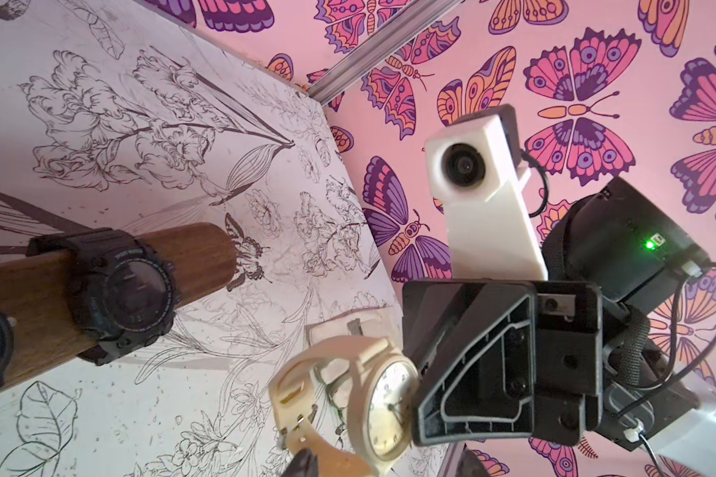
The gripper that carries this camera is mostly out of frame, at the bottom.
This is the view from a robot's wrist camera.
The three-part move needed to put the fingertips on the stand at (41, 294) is 16.2 centimeters left, 0.5 centimeters up and 7.9 centimeters forward.
